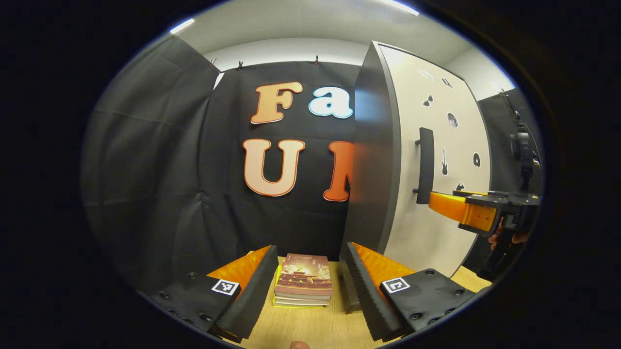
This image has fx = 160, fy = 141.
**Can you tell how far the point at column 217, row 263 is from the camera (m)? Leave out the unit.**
0.728

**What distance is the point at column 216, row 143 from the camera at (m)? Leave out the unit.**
0.758

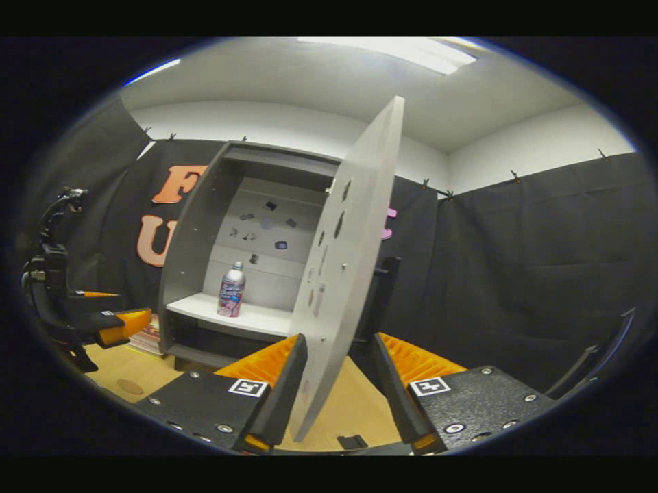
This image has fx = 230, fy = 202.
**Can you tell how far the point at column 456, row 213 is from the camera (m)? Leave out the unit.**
1.157

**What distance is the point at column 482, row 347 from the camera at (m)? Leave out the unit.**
0.678

